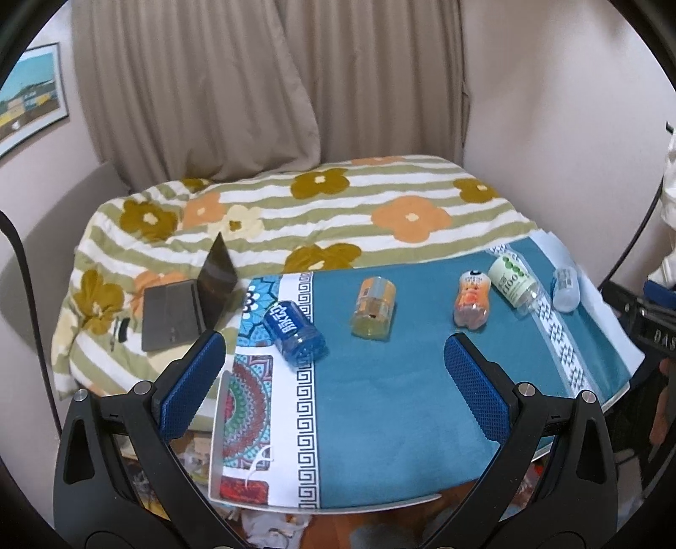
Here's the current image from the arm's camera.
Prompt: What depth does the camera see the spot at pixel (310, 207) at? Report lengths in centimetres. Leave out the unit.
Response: 101.9

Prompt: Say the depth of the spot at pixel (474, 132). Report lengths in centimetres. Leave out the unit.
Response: 120.5

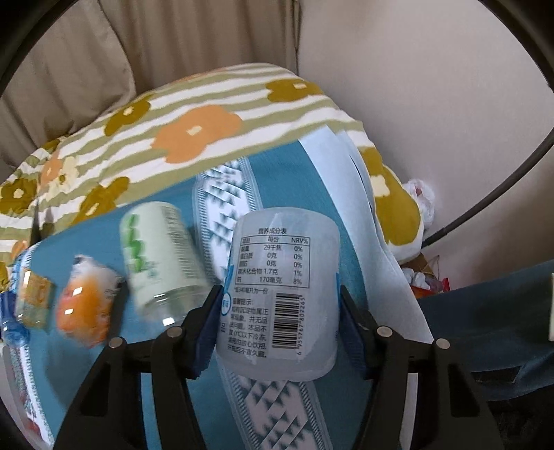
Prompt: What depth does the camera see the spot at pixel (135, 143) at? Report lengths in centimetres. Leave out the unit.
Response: 55.9

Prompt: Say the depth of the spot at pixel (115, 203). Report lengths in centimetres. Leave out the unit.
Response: 45.6

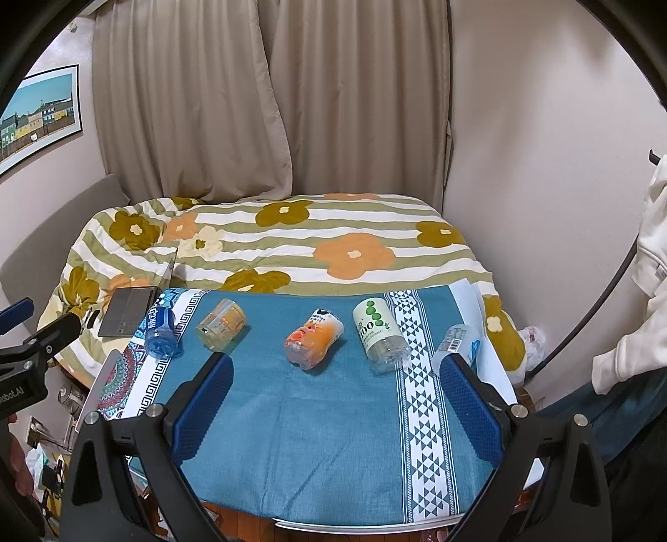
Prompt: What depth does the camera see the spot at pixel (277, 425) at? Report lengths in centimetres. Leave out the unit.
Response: 30.9

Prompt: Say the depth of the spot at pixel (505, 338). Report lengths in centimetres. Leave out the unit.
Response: 52.4

